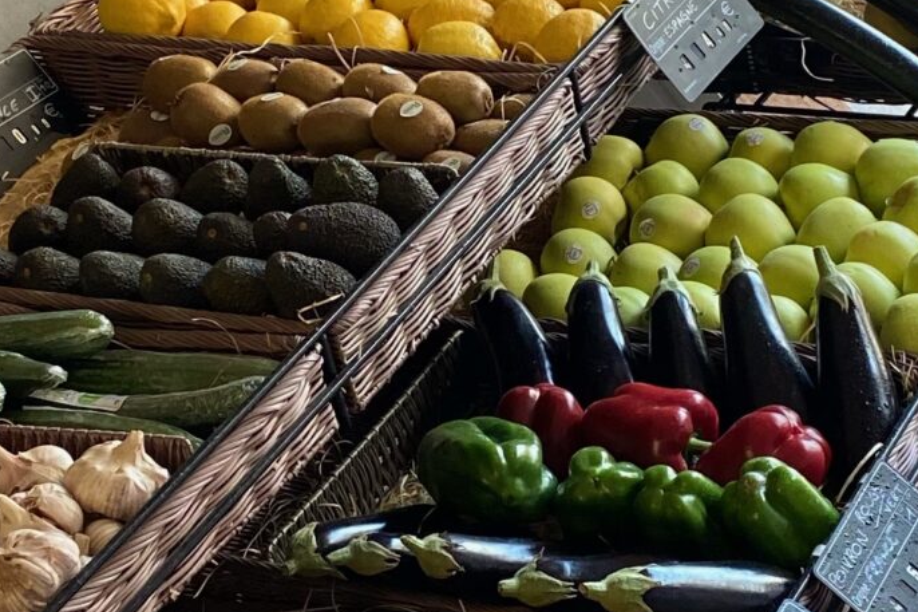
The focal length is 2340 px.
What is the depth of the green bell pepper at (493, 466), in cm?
310.0
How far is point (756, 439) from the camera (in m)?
3.059
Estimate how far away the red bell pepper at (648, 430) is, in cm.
313.9
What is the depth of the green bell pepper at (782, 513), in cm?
292.2
